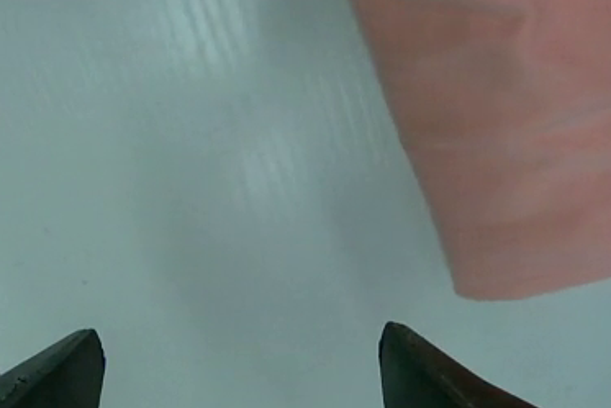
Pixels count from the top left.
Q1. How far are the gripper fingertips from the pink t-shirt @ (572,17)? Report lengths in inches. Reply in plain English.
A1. The pink t-shirt @ (572,17) lies roughly 4.8in from the fingertips.

